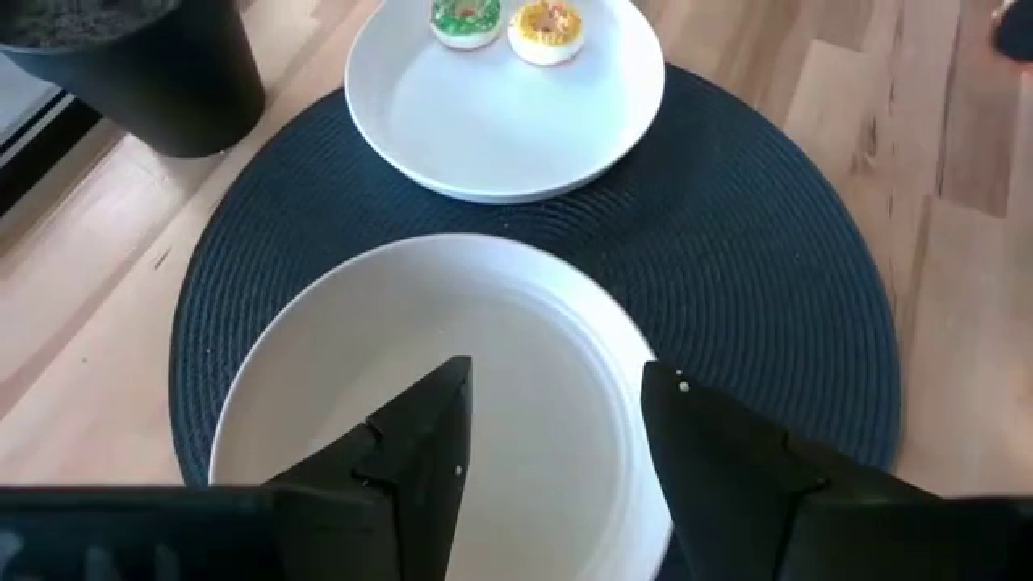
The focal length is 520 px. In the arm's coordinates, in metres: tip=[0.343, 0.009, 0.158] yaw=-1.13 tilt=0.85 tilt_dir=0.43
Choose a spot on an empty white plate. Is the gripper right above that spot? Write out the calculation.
Empty white plate: pixel (486, 323)
Where the gripper would land: (540, 492)
Error right in the image ≈ -0.027 m
Error up in the image ≈ 0.081 m
Image right, in the arm's axes = (cos(yaw), sin(yaw)) = (cos(-1.13), sin(-1.13)) = (0.427, -0.904)
Image up, in the arm's axes = (-sin(yaw), cos(yaw)) = (0.904, 0.427)
Move = error right · image right + error up · image up = -0.027 · (0.427, -0.904) + 0.081 · (0.904, 0.427) = (0.062, 0.059) m
Goal = tip + move = (0.343, 0.009) + (0.062, 0.059) = (0.405, 0.068) m
Distance to move = √(0.062² + 0.059²) = 0.086 m
Lined up (within 0.02 m)? 0.086 ≥ 0.02, so no
